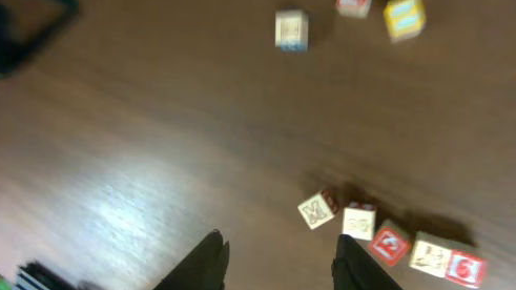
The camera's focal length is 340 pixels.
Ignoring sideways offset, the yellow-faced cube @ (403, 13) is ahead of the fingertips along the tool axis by 27.9 centimetres.
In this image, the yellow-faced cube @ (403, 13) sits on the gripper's right.
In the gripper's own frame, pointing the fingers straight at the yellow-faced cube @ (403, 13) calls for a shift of 12.1 centimetres to the right and 3.4 centimetres up.
